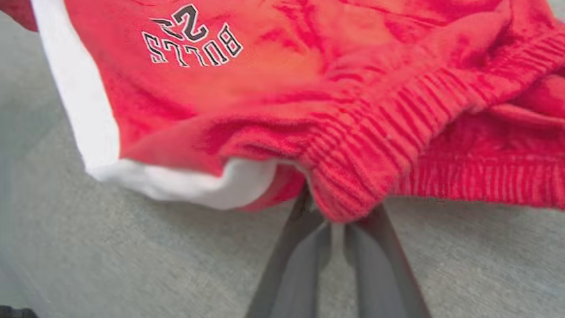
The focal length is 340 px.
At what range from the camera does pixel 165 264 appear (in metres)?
0.18

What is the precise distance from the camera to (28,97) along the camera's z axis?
0.926ft

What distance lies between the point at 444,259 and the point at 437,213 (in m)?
0.02

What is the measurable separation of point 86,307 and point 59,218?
0.198 feet

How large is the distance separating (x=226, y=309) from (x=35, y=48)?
0.30m

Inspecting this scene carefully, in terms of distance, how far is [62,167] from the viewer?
0.23 metres

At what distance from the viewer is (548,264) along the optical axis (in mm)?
129

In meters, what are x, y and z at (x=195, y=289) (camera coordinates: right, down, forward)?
(-0.039, 0.060, 0.167)

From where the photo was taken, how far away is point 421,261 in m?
0.14

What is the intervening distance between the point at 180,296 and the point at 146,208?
0.05m

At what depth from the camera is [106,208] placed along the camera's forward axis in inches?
7.92

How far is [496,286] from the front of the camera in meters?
0.13

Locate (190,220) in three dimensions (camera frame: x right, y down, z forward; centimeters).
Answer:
(-4.6, 3.1, 18.2)

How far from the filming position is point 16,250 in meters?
0.21

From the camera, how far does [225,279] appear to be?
0.16 meters

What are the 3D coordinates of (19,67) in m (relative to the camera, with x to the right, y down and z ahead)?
(-0.224, -0.078, 0.309)
